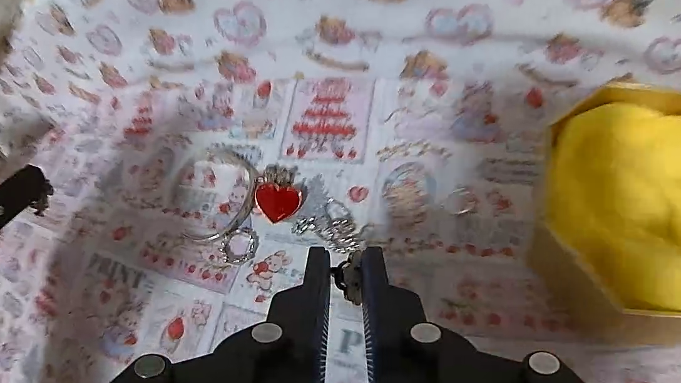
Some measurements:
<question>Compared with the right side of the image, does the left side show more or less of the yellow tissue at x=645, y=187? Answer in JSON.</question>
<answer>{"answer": "less"}</answer>
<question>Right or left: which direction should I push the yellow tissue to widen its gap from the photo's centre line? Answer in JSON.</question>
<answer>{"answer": "right"}</answer>
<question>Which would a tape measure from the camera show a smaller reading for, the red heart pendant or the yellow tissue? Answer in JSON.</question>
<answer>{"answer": "the yellow tissue"}</answer>
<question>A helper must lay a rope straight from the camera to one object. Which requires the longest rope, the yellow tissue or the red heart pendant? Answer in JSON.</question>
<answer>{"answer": "the red heart pendant"}</answer>
